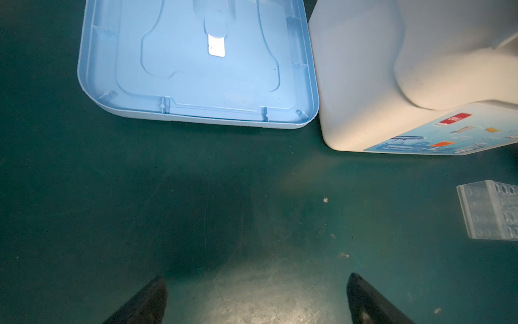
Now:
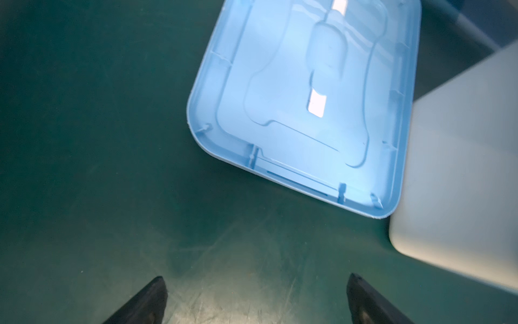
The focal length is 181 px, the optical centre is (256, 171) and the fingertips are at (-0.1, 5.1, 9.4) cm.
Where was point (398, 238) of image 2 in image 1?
[329, 137]
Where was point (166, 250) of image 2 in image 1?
[103, 213]
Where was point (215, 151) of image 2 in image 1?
[124, 111]
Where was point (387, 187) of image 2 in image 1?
[309, 99]
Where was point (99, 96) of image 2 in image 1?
out of view
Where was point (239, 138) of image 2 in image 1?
[146, 95]
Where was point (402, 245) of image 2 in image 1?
[335, 141]
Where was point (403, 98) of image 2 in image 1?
[300, 21]
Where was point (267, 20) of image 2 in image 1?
out of view
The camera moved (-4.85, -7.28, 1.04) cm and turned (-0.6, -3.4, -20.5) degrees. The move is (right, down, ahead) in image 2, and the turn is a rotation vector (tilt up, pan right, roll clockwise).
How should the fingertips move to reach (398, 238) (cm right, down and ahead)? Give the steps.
In image 1: (329, 137)
Lens distortion: small, but non-square pixels can throw off triangulation
Estimated depth: about 19.4 cm
Right of the camera: about 15.3 cm
Down from the camera: about 6.7 cm
Offset = (right, down, depth) - fingertips = (15.3, 6.7, 19.4) - (-0.1, 5.1, 9.4) = (15.4, 1.6, 10.0) cm
Is that point where the fingertips would close? no
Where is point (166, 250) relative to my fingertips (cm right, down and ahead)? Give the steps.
In image 1: (103, 213)
Lens distortion: small
Without the rotation = (103, 213) rotated by (0.6, 3.4, 20.5) degrees = (116, 157)
Parallax in y = 157 - 250 = -93 px
Pixels from centre = 157 - 171 = -14 px
Depth = (focal length * move down - pixels from centre * move ahead) / parallax = (181 * (-7.28) - (-14) * 1.04) / (-93) = (-1317.68 - (-14.56)) / (-93) = -1303.12 / (-93) = 14.0 cm
Right of the camera: about -7.0 cm
Down from the camera: about 5.7 cm
Offset = (right, down, depth) - fingertips = (-7.0, 5.7, 14.0) - (-0.1, 5.1, 9.4) = (-6.9, 0.6, 4.6) cm
Is that point where the fingertips would close? no
